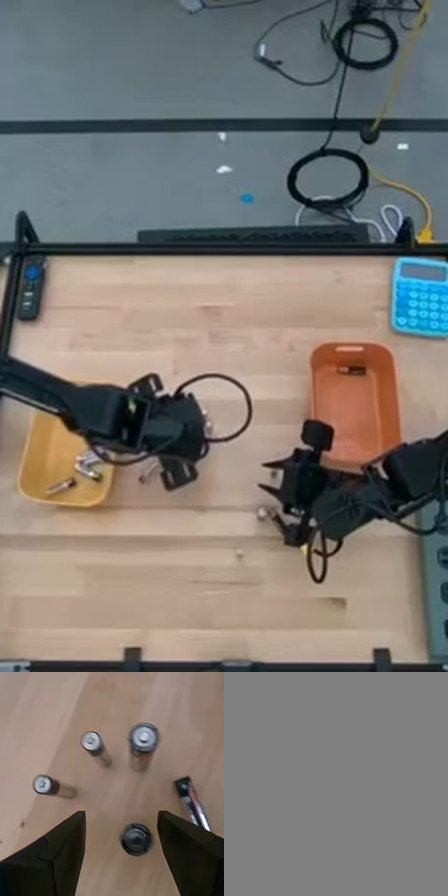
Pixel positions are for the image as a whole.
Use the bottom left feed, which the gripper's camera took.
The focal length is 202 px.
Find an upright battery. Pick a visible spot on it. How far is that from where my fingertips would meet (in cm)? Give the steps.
Where the fingertips would meet: at (125, 821), depth ≈ 11.0 cm
Upright battery: at (135, 839), depth ≈ 8.8 cm
Ahead = object depth - fingertip depth = 8.8 - 11.0 = -2.2 cm
Right of the fingertips ≈ 0.2 cm
Down from the fingertips ≈ 0.4 cm
Total distance = √(ahead² + right² + down²) = √((-2.2)² + 0.2² + 0.4²) = 2.2 cm
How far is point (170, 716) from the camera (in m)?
0.142
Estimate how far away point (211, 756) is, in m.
0.135
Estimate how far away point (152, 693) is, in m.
0.146
